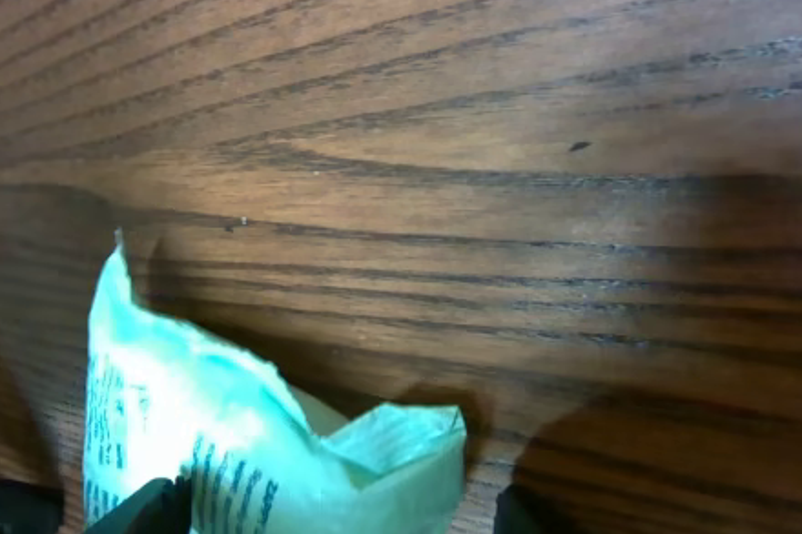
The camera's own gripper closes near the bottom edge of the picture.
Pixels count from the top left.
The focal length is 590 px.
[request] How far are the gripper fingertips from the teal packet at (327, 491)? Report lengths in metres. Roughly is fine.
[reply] 0.01
